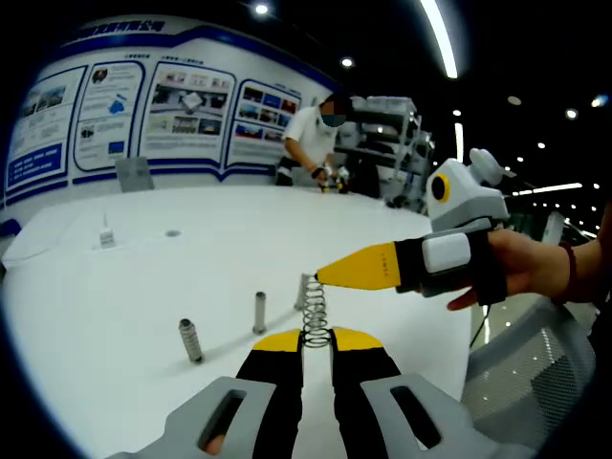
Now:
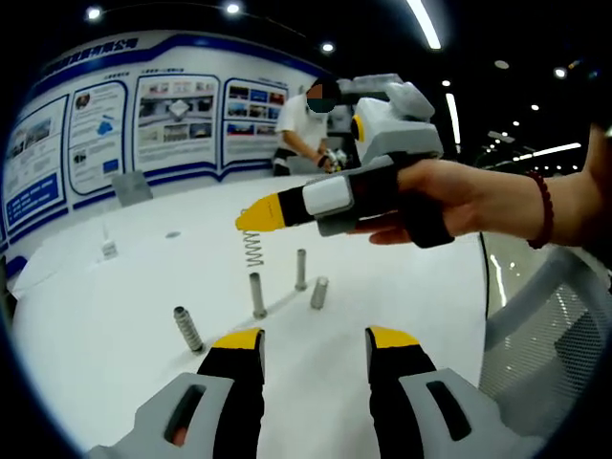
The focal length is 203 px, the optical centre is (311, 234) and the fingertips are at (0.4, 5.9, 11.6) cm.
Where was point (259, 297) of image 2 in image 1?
[262, 315]
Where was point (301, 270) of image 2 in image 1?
[303, 292]
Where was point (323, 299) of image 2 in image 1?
[321, 320]
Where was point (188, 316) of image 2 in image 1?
[193, 329]
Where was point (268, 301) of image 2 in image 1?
[267, 318]
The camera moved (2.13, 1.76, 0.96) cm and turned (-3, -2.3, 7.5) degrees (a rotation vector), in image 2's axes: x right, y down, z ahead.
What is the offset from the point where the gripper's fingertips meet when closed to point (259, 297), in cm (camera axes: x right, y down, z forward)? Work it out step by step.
In image 1: (262, 315)
Lens distortion: small
Without the rotation = (262, 315) rotated by (3, 2.3, -7.5) degrees = (281, 307)
Disparity in x = 281 − 259 = 22 px
Pixels from centre = 281 − 311 = -30 px
Depth = (focal length × move right − pixels from centre × move ahead) ÷ disparity = (203 × 2.13 − (-30) × 0.96) ÷ 22 = (432.39 − (-28.8)) ÷ 22 = 461.19 ÷ 22 = 21.0 cm
Right of the camera ≈ -5.6 cm
Down from the camera ≈ 7.0 cm
Offset = (right, down, depth) − fingertips = (-5.6, 7.0, 21.0) − (0.4, 5.9, 11.6) = (-6.0, 1.1, 9.4) cm
Between the fingers? no
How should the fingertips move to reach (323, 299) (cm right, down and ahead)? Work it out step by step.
In image 1: (321, 320)
Lens distortion: too large to triangulate
Depth ≈ 25.0 cm
Right of the camera ≈ 1.6 cm
Down from the camera ≈ 8.4 cm
Offset = (right, down, depth) − fingertips = (1.6, 8.4, 25.0) − (0.4, 5.9, 11.6) = (1.2, 2.5, 13.4) cm
Between the fingers? no
